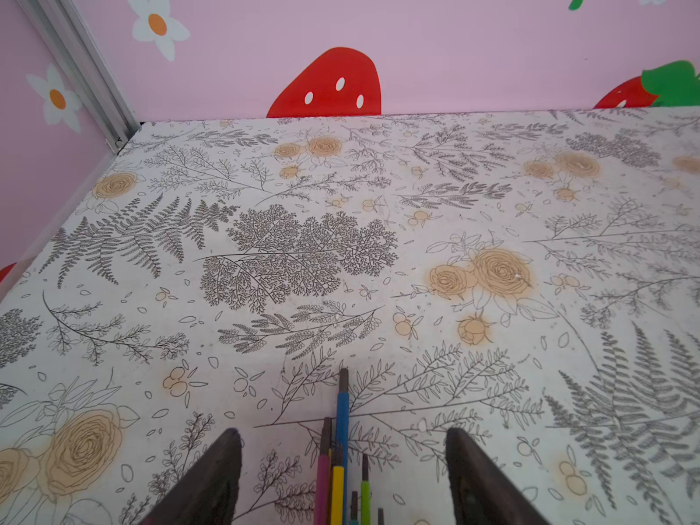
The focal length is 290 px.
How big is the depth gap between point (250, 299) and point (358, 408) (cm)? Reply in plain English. Around 4.6 centimeters deeper.
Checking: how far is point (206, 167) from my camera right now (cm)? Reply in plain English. Estimated at 31.2 centimeters.
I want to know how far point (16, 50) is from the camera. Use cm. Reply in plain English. Roughly 29.4 centimeters from the viewpoint.
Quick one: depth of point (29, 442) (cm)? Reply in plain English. Estimated at 15.4 centimeters.
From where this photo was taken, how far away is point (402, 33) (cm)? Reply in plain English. Maybe 35.0 centimeters.
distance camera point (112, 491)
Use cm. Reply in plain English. Somewhere near 14.0 centimeters.
